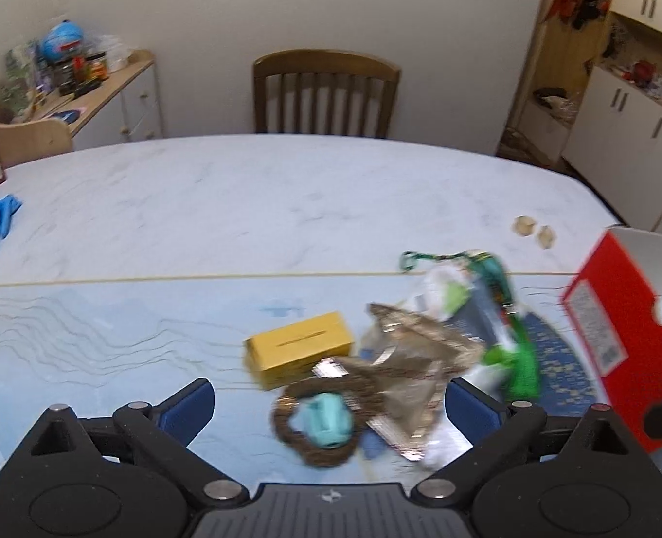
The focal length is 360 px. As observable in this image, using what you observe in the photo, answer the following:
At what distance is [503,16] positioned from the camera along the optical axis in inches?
36.35

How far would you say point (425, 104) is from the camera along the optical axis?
3.826 feet

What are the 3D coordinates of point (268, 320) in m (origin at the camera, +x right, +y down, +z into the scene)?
(-0.052, 0.043, 0.299)

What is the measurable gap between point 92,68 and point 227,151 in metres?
0.628

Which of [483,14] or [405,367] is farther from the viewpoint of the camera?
[483,14]

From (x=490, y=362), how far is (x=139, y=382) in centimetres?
26.9

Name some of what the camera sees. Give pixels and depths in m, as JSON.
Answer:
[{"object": "green tassel", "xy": [520, 366], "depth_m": 0.239}, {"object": "red open box", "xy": [636, 312], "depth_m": 0.238}, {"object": "yellow box", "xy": [299, 344], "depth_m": 0.249}, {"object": "wooden chair", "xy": [332, 96], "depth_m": 1.066}, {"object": "crinkled foil wrapper", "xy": [406, 359], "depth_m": 0.237}]

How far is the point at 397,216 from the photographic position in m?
0.421

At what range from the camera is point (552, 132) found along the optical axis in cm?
226.6

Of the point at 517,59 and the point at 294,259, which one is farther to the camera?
the point at 517,59

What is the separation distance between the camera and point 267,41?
94.8cm

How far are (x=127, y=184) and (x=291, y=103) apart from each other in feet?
2.513

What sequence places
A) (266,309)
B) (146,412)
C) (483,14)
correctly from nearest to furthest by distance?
(146,412) → (266,309) → (483,14)

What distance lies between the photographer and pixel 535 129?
2464 millimetres

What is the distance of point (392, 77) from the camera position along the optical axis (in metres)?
0.984

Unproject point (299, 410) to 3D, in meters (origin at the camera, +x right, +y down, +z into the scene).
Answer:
(-0.022, 0.099, 0.241)

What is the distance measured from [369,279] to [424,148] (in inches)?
12.78

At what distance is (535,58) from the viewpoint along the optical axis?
2.244 m
